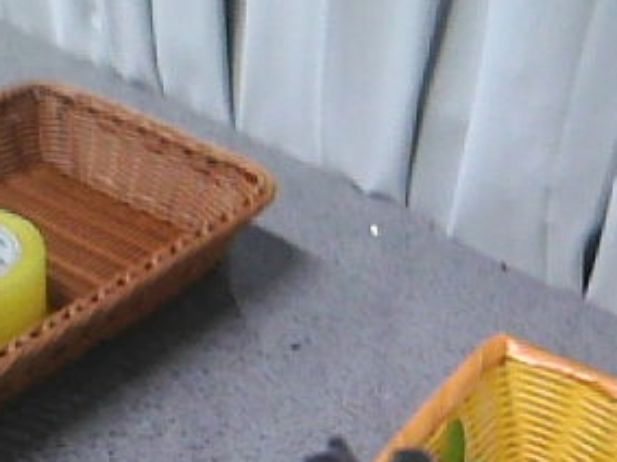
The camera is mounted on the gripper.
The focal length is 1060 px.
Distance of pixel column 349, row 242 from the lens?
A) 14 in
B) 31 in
B
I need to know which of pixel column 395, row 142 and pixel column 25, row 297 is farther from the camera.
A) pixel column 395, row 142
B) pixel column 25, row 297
A
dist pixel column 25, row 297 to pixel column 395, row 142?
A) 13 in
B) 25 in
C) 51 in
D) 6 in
A
